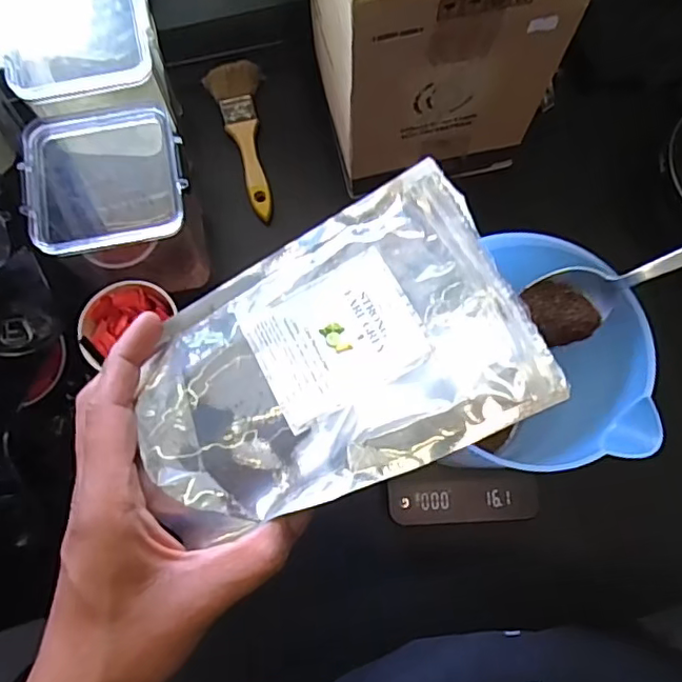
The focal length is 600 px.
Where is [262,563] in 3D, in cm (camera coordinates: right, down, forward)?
(-3.3, 9.3, 25.1)

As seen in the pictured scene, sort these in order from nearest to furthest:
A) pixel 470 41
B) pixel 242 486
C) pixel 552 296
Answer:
pixel 242 486 → pixel 552 296 → pixel 470 41

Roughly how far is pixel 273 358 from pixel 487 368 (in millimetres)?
96

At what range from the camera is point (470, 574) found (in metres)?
0.543

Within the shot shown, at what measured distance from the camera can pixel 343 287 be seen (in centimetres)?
27.1

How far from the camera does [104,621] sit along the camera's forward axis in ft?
0.785

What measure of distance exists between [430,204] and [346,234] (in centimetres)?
4.2

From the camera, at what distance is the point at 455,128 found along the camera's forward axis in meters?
0.520

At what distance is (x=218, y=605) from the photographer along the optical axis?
24.7cm

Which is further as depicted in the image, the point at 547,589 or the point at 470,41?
the point at 547,589

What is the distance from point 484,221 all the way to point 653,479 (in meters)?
0.310

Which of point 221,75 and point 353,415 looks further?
point 221,75

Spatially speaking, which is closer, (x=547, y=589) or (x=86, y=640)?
(x=86, y=640)

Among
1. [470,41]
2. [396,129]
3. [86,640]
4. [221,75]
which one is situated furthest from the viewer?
[221,75]

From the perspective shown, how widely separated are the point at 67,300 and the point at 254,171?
0.230 meters

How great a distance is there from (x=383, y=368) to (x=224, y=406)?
0.093 meters

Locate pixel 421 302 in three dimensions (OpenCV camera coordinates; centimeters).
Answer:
(3.5, -1.7, 25.9)

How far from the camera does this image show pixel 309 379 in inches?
10.23

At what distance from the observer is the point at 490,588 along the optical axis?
53.8 cm

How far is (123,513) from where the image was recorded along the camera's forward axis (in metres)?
0.243

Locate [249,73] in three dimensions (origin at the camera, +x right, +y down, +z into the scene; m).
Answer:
(-0.093, -0.275, 0.614)

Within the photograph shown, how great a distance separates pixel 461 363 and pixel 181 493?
0.138 meters

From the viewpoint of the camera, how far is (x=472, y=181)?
65.0cm
